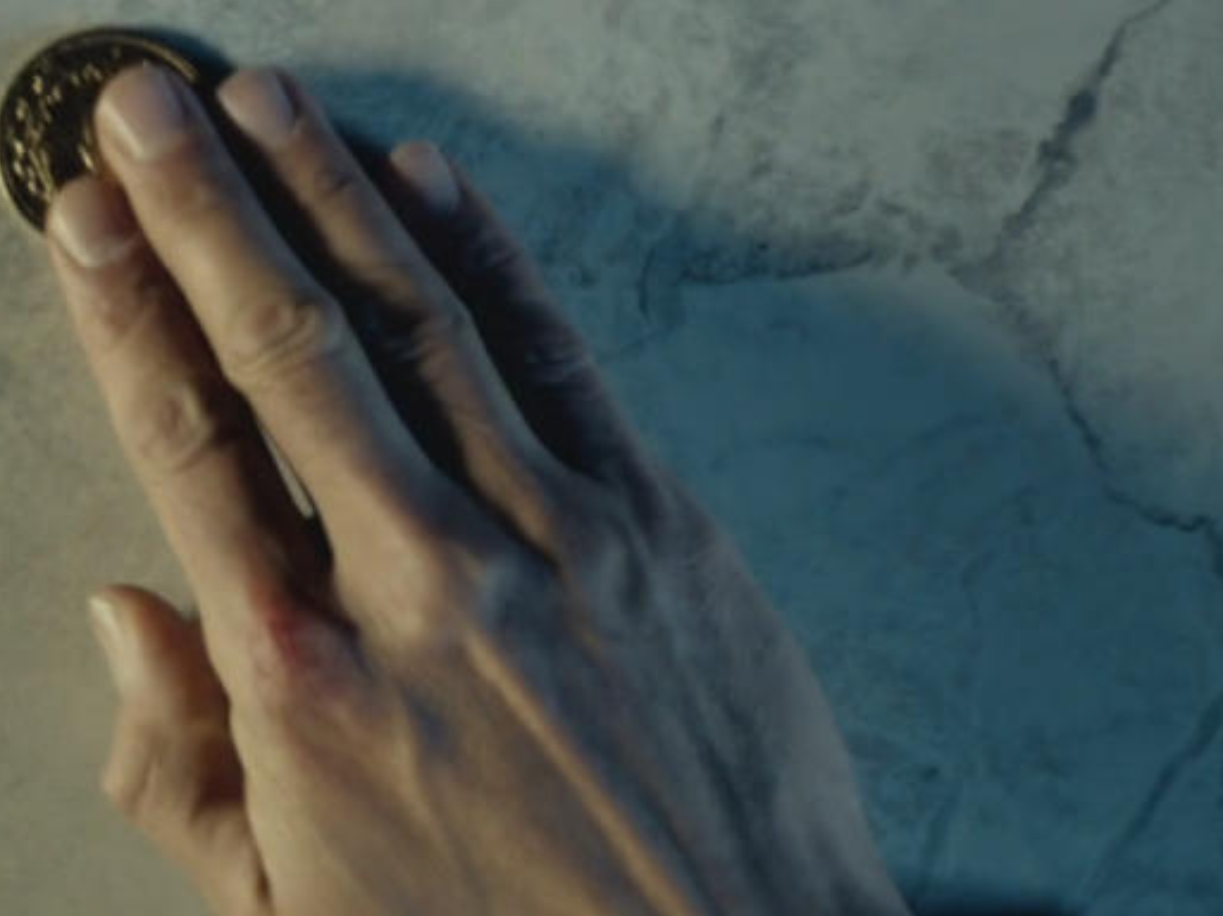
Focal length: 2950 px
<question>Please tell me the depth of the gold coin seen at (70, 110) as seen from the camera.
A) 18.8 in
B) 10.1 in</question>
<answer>A</answer>
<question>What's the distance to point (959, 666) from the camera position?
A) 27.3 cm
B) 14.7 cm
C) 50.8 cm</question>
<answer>C</answer>
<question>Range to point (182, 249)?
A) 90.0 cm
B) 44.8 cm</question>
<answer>B</answer>
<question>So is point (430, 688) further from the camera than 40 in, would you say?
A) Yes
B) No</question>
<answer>B</answer>
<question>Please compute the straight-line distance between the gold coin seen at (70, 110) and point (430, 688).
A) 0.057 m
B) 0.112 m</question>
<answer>B</answer>
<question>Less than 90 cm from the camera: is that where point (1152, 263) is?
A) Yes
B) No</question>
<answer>A</answer>
